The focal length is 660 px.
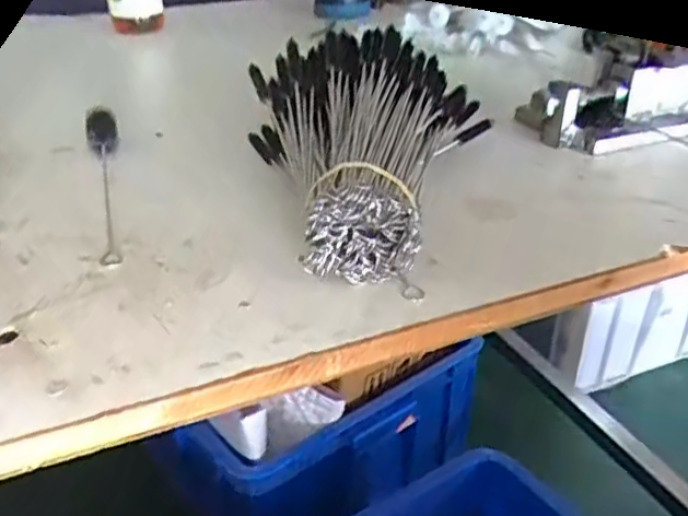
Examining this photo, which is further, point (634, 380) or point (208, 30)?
point (634, 380)

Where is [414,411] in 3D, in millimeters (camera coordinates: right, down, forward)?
(92, 202, 874)

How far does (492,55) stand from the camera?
23.66 inches

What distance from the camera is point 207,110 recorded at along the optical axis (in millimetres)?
514

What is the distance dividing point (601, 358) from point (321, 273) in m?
0.99

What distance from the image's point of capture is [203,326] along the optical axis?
0.27 meters

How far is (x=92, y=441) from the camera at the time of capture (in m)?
0.23

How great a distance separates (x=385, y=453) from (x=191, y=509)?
27.7cm

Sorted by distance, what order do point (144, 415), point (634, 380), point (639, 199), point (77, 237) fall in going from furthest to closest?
point (634, 380) > point (639, 199) > point (77, 237) > point (144, 415)

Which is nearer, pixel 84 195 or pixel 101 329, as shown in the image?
pixel 101 329

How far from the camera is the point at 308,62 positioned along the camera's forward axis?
1.283 feet

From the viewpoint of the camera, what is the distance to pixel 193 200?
38.5 cm

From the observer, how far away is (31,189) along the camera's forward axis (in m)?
0.38

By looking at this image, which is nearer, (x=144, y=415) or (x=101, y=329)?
(x=144, y=415)

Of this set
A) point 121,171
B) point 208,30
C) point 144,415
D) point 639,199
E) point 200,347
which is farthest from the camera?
point 208,30

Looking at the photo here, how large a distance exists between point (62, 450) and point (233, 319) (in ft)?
0.26

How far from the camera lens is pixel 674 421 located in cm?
132.8

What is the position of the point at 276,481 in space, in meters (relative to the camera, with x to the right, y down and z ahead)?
(-0.079, 0.262, 0.779)

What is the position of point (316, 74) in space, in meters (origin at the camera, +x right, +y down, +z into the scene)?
(-0.016, -0.106, 0.384)

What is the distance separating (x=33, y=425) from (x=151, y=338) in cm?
5.3

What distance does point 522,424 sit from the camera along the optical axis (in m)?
1.03

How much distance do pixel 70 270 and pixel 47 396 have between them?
0.09 m

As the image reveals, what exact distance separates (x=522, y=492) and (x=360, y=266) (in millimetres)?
530
